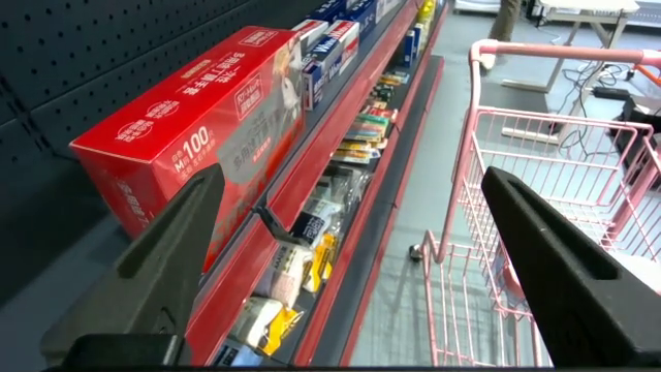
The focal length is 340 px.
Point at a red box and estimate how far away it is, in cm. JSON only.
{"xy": [219, 115], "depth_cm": 25.1}
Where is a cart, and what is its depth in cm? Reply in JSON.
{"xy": [574, 180], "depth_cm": 165.1}
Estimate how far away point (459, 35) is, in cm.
277.9
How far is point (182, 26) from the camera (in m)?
0.586
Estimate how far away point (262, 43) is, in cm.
32.5
